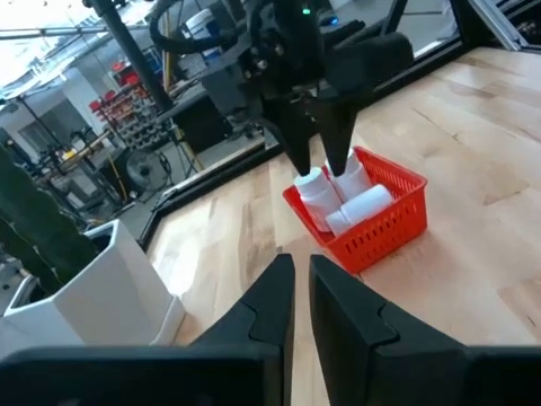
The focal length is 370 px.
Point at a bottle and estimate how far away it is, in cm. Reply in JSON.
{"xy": [369, 203], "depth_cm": 39.0}
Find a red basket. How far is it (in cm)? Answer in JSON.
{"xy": [381, 235], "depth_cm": 34.6}
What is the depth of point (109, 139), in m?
3.709
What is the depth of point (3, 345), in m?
2.845
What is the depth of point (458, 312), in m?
0.279
